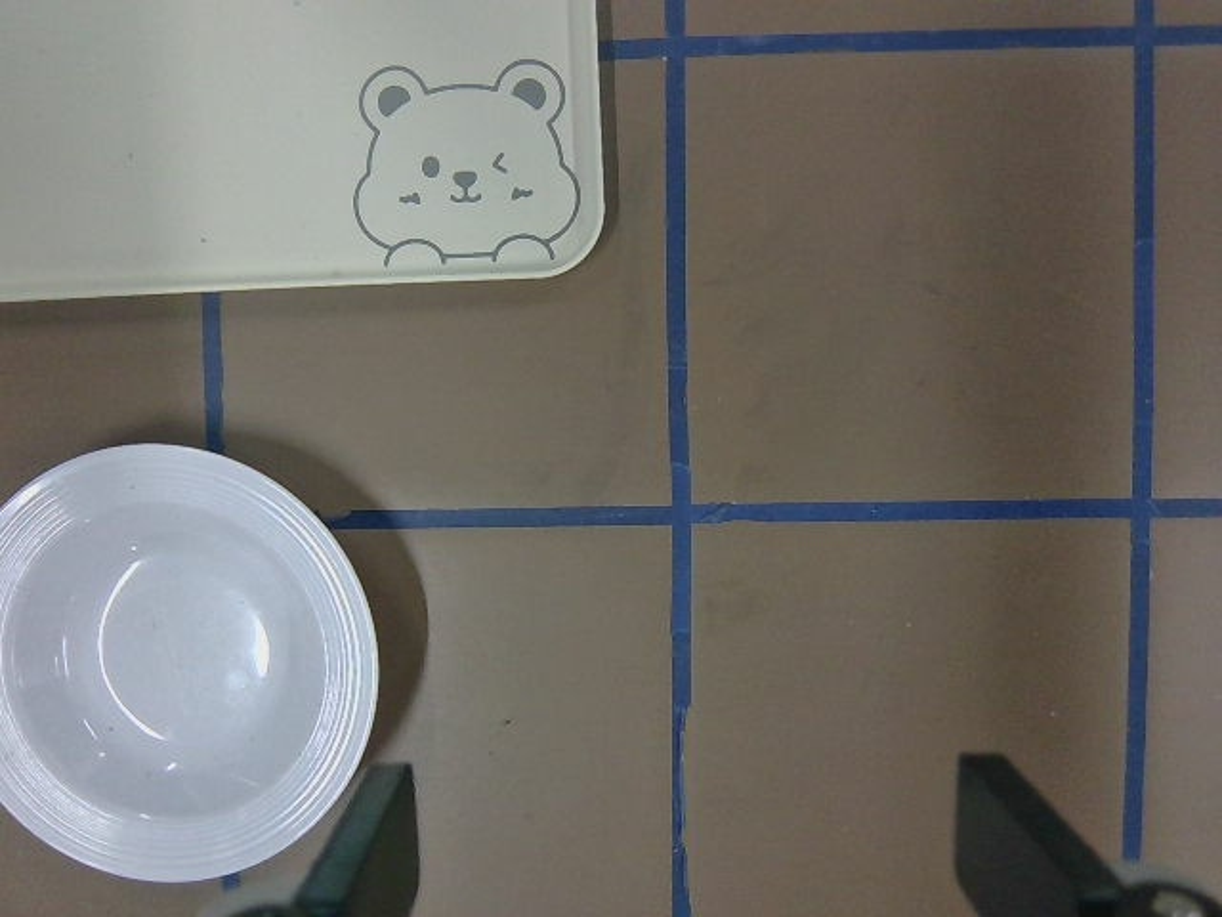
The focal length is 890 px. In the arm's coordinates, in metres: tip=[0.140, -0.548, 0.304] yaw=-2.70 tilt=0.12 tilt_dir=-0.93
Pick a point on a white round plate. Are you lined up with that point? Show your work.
White round plate: at (188, 650)
Where the gripper would land: (655, 574)
Gap right in the picture ≈ -0.249 m
Gap up in the picture ≈ -0.035 m
Picture right, in the arm's axes = (cos(yaw), sin(yaw)) = (cos(-2.70), sin(-2.70)) = (-0.904, -0.427)
Picture up, in the arm's axes = (-sin(yaw), cos(yaw)) = (0.427, -0.904)
Move = gap right × picture right + gap up × picture up = -0.249 × (-0.904, -0.427) + (-0.035) × (0.427, -0.904) = (0.210, 0.138) m
New position = tip + move = (0.140, -0.548) + (0.210, 0.138) = (0.350, -0.410) m
Length of the move = √(0.210² + 0.138²) = 0.251 m
Lined up (within 0.02 m)? 0.251 ≥ 0.02, so no
